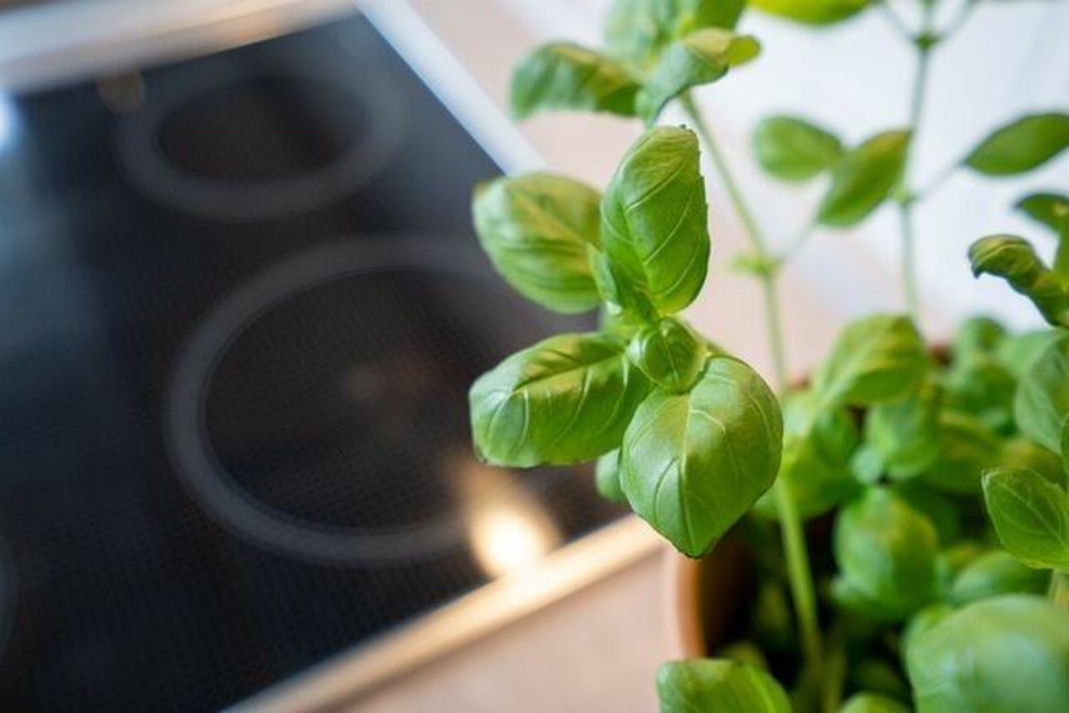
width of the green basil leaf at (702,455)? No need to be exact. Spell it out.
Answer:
four centimetres
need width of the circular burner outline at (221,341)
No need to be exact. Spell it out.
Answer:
eighteen centimetres
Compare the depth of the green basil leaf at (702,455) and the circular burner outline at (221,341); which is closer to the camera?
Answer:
the green basil leaf
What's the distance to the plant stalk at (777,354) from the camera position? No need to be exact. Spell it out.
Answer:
fifty-six centimetres
